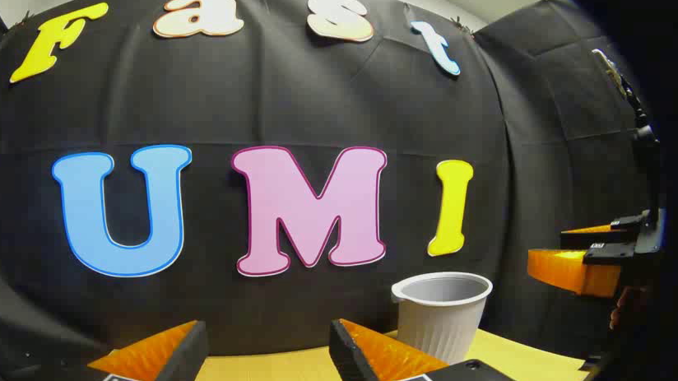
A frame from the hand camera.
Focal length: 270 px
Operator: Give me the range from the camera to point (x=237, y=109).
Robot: I'd estimate 50.8 centimetres.
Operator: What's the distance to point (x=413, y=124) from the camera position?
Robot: Estimated at 69.2 centimetres.
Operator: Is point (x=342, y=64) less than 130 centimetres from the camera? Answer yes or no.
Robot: Yes
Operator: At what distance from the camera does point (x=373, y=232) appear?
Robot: The camera is 62.6 centimetres from point (x=373, y=232).
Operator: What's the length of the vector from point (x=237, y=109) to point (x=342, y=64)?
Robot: 31.4 centimetres or so.
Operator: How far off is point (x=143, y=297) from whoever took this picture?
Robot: The depth is 41.5 centimetres.
